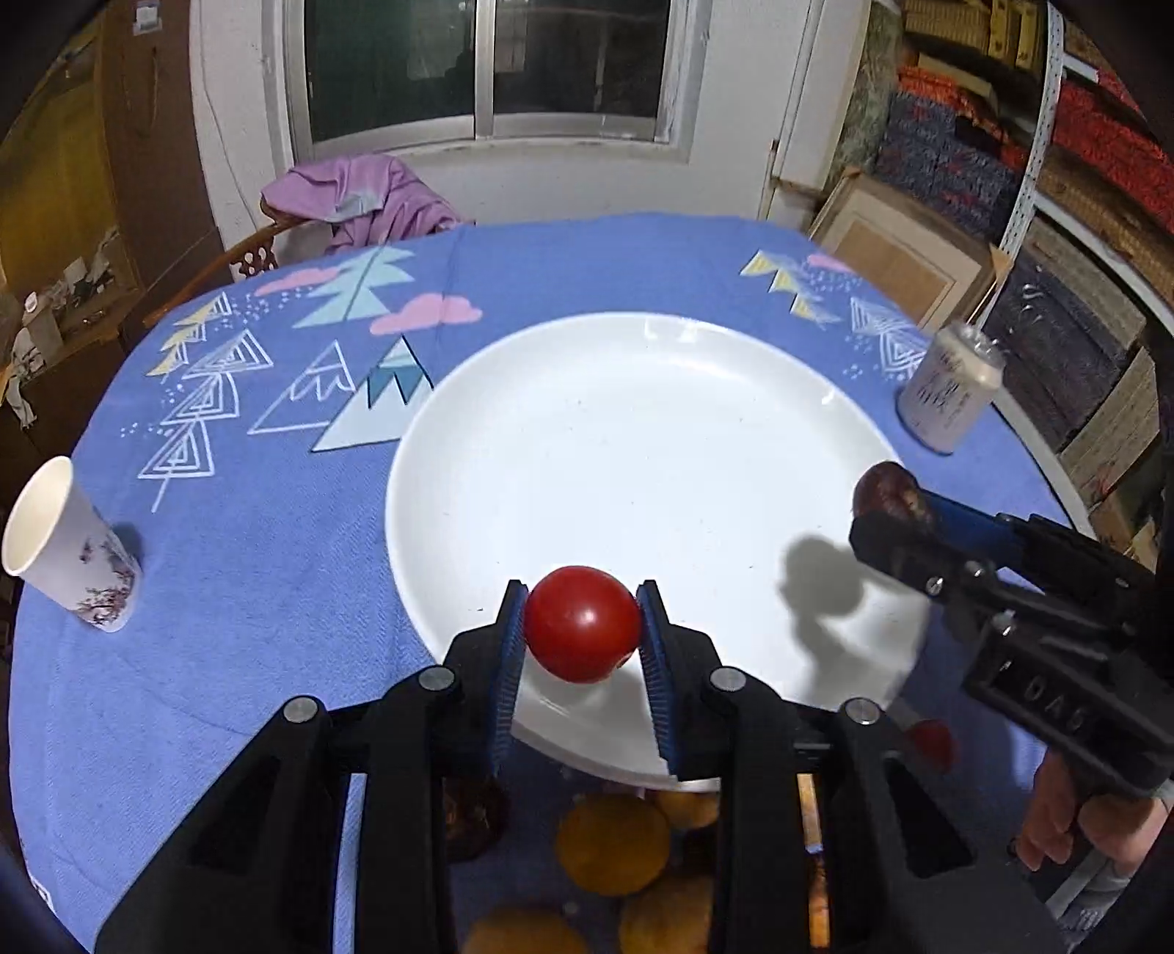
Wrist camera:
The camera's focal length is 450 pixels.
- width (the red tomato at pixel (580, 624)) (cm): 2.7
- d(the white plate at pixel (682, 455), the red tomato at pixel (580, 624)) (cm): 15.6
